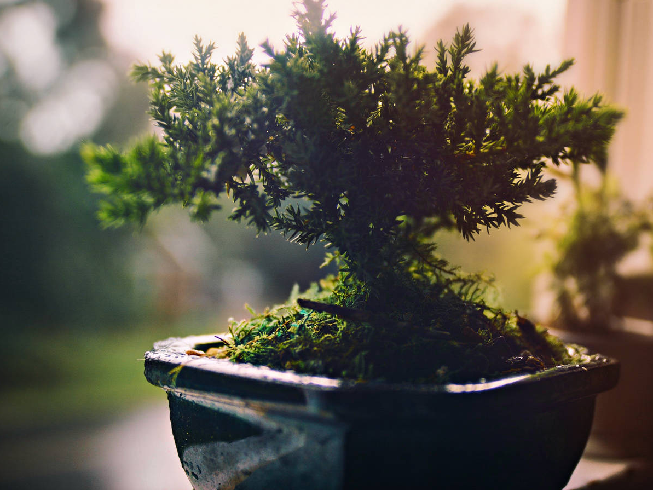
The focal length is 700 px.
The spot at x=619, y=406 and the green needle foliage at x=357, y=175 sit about twenty-six centimetres from each other.
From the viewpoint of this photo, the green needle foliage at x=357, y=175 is twenty-five centimetres away.
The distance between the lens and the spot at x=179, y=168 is twenty-two centimetres.
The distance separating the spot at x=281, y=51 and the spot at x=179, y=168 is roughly six centimetres.
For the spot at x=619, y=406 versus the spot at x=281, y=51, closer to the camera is the spot at x=281, y=51.
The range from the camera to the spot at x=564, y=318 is forty-five centimetres.
